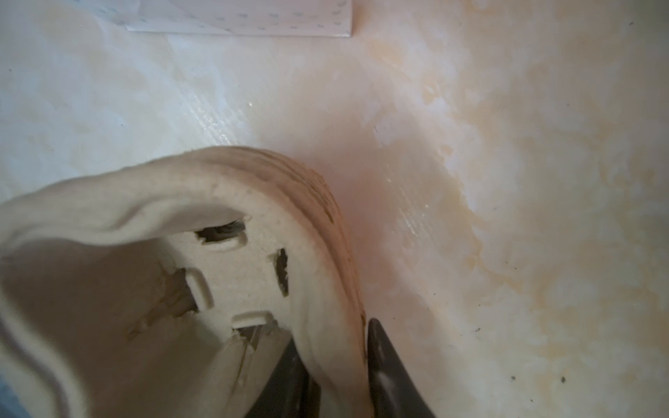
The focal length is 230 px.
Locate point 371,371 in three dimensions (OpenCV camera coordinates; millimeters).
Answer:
(10, 49, 71)

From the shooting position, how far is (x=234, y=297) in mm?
107

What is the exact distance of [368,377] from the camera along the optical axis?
0.071 m

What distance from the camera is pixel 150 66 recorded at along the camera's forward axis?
0.120 meters

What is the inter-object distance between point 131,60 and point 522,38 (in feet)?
0.626

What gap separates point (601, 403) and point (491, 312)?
0.103 m

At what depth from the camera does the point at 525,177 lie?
12.3 cm

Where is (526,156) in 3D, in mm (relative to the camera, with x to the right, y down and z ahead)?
(97, -20, 120)

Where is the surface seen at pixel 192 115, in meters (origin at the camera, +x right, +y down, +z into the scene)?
(-0.078, -0.042, 0.125)

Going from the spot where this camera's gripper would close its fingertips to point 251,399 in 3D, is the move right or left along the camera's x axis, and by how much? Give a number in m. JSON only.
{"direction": "left", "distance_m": 0.033}

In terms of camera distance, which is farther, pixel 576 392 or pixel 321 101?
pixel 576 392

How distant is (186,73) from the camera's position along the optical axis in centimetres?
12.0

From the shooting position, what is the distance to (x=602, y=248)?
130mm

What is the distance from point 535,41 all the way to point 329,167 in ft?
0.360

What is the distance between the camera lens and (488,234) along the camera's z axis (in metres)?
0.132

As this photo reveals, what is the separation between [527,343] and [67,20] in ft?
1.012

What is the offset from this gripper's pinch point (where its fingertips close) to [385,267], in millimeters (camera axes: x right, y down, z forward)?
(30, -12, 47)

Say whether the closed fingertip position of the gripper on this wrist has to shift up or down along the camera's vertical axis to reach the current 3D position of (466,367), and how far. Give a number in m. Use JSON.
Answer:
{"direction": "down", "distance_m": 0.055}

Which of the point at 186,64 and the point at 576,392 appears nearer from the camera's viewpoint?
the point at 186,64

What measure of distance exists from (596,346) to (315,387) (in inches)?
7.39

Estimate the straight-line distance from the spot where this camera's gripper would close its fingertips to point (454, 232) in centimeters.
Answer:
8.4

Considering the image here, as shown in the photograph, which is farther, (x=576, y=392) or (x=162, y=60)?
(x=576, y=392)

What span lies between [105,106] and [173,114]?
0.038 meters

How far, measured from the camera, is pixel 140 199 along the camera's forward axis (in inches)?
2.20

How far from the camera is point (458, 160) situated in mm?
122
